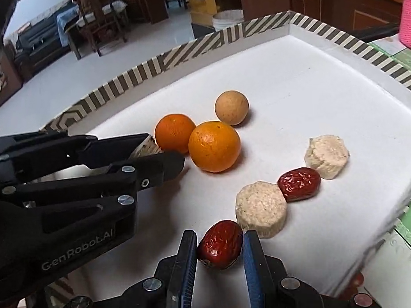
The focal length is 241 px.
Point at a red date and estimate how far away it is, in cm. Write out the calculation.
Pixel: (219, 244)
Edge pixels: (209, 266), (235, 222)
Apparent size = √((235 − 209)² + (266 − 222)²) = 51 px
True size ≈ 2.6 cm
Depth = focal length × true size ÷ apparent size = 241 × 2.6 ÷ 51 = 12.3 cm
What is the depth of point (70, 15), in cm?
225.6
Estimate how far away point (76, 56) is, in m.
2.749
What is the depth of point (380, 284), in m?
0.108
